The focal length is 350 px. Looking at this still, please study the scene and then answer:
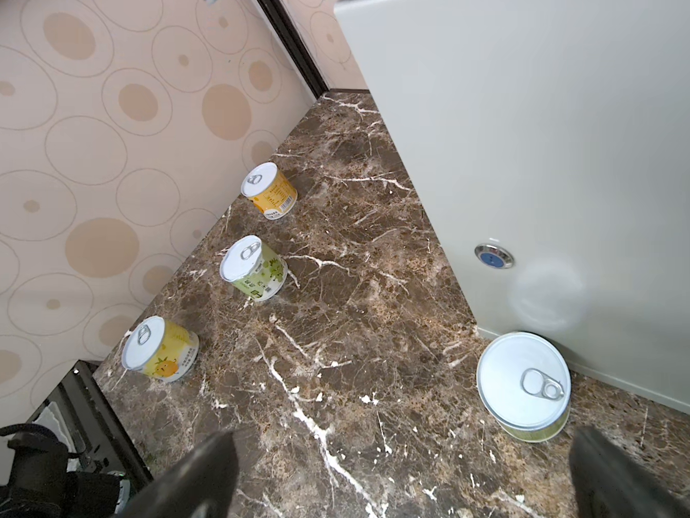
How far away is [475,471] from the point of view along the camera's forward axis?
0.309 meters

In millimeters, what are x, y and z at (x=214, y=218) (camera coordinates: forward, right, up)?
(823, -278, 85)

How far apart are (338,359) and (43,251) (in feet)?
1.756

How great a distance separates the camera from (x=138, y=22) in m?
0.644

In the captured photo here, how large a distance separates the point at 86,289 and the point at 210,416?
374 millimetres

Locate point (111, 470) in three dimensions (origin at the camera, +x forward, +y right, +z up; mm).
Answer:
(536, -308, -267)

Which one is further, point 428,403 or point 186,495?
point 428,403

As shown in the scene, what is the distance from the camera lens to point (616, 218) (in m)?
0.133

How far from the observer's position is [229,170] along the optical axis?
0.815 metres

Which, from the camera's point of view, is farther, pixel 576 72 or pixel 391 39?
pixel 391 39

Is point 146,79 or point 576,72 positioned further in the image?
point 146,79

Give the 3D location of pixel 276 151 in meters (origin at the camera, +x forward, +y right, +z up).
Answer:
(0.804, -0.145, 0.227)

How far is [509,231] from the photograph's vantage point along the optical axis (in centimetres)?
18.6

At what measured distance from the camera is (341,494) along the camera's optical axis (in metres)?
0.363

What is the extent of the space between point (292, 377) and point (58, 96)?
548 mm

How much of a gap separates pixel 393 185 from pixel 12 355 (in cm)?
67.5

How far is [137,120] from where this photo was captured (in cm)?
68.2

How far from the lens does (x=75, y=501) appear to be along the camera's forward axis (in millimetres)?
454

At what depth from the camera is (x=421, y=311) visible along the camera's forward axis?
41.9cm

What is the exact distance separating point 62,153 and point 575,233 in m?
0.748

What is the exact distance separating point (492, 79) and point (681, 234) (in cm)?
9.9

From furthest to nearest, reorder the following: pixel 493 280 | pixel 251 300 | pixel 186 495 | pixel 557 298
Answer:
pixel 251 300 → pixel 493 280 → pixel 557 298 → pixel 186 495

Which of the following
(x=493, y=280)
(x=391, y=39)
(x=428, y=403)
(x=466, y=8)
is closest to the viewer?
(x=466, y=8)
